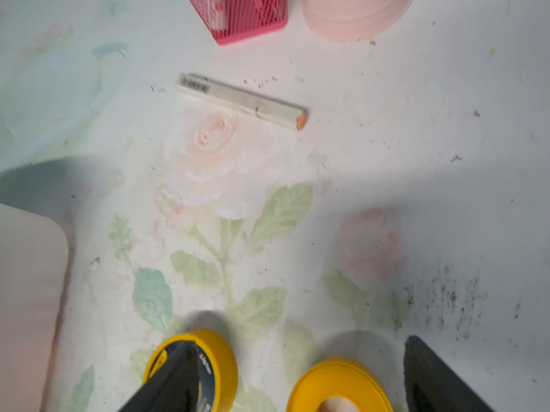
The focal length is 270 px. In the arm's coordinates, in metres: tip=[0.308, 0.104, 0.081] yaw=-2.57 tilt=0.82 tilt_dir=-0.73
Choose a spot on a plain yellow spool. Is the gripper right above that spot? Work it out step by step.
Plain yellow spool: at (341, 392)
Spot straight below the gripper: (328, 326)
Gap right in the image ≈ 0.008 m
Gap up in the image ≈ -0.028 m
Image right, in the arm's axes = (cos(yaw), sin(yaw)) = (cos(-2.57), sin(-2.57)) = (-0.841, -0.541)
Image up, in the arm's axes = (-sin(yaw), cos(yaw)) = (0.541, -0.841)
Move = gap right * image right + gap up * image up = 0.008 * (-0.841, -0.541) + (-0.028) * (0.541, -0.841) = (-0.022, 0.019) m
Goal = tip + move = (0.308, 0.104) + (-0.022, 0.019) = (0.286, 0.123) m
Distance to move = sqrt((-0.022)^2 + 0.019^2) = 0.029 m
Lined up (within 0.02 m)? 0.029 >= 0.02, so no
